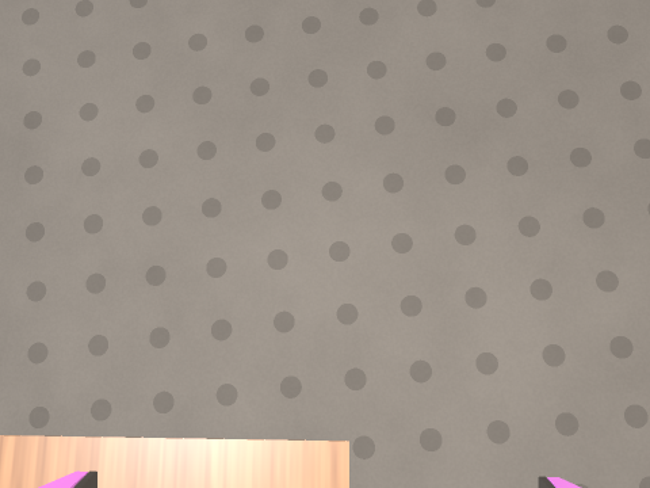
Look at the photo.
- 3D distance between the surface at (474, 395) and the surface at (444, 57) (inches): 4.0
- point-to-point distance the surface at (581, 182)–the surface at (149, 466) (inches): 5.9
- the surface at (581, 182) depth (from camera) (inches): 7.0
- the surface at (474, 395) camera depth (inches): 6.6
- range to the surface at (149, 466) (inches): 6.7
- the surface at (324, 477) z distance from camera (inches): 6.6
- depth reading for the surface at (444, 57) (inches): 7.4
